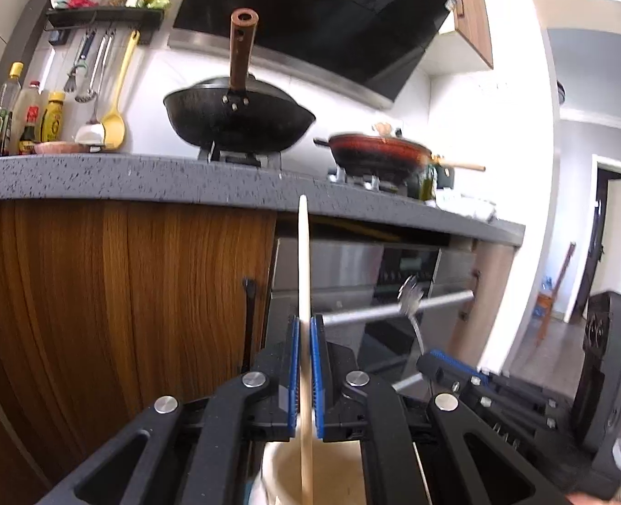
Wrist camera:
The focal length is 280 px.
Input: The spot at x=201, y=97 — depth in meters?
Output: ~0.437 m
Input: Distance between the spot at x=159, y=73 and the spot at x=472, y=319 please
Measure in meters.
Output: ~1.262 m
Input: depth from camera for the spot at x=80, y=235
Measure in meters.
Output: ~0.233 m
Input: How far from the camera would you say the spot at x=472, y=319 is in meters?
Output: ~0.806 m
